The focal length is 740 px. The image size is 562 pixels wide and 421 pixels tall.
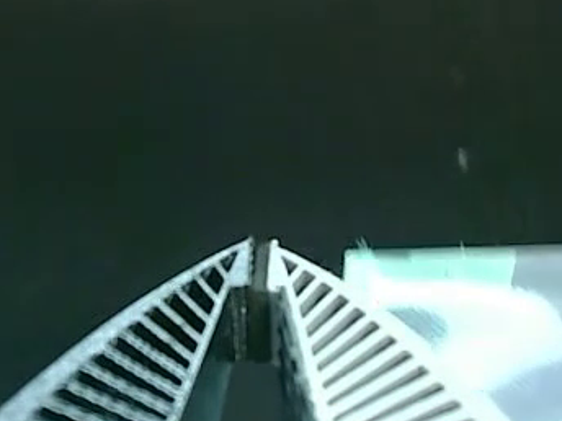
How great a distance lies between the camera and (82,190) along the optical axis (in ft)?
1.08

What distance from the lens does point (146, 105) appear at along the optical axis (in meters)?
0.36

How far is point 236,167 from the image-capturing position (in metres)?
0.33

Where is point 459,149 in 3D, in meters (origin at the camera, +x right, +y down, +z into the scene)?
(0.078, -0.026, 0.318)

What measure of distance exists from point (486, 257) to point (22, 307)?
17.9cm

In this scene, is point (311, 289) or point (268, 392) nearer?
point (311, 289)

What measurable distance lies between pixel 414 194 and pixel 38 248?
156 mm

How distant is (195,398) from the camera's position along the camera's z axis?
0.341ft

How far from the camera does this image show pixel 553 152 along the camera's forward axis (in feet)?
1.02

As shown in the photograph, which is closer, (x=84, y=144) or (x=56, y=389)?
(x=56, y=389)

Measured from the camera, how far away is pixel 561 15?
362 millimetres

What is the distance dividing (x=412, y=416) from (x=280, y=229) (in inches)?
8.42

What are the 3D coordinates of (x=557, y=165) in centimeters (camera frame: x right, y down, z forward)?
(11.6, -1.9, 30.7)

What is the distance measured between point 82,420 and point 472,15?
1.075 ft

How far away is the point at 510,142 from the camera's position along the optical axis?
31.7 cm

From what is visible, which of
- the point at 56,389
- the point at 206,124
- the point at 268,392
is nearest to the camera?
the point at 56,389

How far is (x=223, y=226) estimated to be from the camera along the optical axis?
30.8 centimetres

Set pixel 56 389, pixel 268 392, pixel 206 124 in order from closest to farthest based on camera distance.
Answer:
pixel 56 389, pixel 268 392, pixel 206 124

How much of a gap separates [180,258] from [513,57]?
183 mm

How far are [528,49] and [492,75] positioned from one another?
2.5 centimetres

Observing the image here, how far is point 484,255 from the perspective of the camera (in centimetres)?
28.6

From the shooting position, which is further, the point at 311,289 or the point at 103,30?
the point at 103,30

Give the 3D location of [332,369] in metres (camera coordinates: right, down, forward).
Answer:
(0.007, 0.021, 0.101)
